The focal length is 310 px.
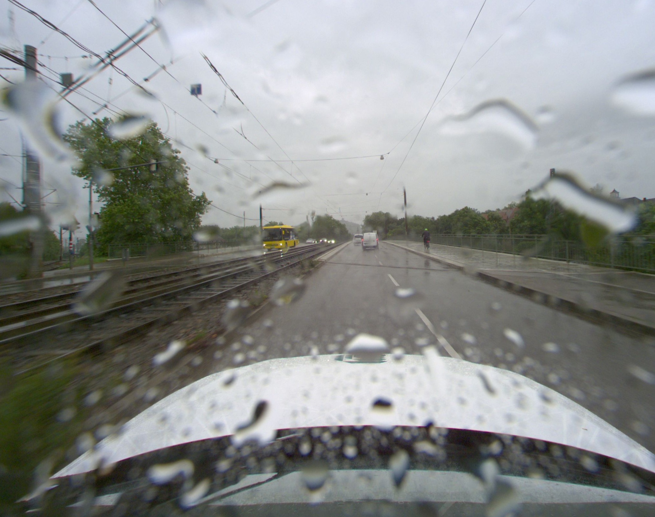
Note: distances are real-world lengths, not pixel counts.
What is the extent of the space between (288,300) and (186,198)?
1134 inches

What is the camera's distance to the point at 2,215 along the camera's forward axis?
61389mm

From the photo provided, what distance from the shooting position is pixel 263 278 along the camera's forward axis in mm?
11975

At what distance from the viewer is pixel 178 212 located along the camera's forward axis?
1317 inches

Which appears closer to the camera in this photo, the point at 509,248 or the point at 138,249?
the point at 509,248

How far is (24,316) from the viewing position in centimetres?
683

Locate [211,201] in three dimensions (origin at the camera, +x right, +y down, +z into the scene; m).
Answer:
(-13.14, -6.56, 36.95)

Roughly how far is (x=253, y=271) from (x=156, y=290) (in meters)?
5.64

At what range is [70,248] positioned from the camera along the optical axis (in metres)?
21.5

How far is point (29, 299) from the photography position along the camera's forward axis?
9249 millimetres

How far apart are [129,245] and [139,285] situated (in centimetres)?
2097

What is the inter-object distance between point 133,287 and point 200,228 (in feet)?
92.4

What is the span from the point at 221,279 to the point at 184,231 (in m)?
26.4

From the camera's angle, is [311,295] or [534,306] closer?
[534,306]

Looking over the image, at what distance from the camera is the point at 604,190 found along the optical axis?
11.4 m

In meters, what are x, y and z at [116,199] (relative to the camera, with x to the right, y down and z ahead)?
(-20.46, -5.83, 32.26)

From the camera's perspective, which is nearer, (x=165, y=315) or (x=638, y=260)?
(x=165, y=315)

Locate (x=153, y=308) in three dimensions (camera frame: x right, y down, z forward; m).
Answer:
(-4.04, 1.12, 7.85)

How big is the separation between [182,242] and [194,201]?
216 inches

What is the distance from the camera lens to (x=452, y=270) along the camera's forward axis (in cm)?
1332

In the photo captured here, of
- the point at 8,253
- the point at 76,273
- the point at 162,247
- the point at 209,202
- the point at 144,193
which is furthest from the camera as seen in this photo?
the point at 8,253

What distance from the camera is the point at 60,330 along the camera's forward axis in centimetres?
577

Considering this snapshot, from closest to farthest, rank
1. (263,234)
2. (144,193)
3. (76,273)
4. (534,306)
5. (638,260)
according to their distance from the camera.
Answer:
(534,306) < (638,260) < (76,273) < (144,193) < (263,234)
